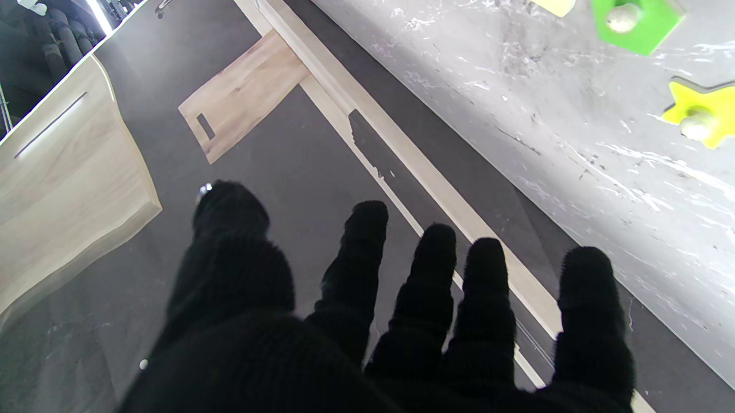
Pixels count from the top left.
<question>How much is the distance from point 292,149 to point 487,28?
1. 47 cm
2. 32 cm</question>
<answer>1.</answer>
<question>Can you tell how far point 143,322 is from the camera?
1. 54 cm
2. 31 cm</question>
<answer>1.</answer>
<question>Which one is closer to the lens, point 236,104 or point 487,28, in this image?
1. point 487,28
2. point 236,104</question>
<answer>1.</answer>
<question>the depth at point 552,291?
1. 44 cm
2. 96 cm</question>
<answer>1.</answer>
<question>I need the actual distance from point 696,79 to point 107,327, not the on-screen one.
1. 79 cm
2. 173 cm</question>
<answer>1.</answer>
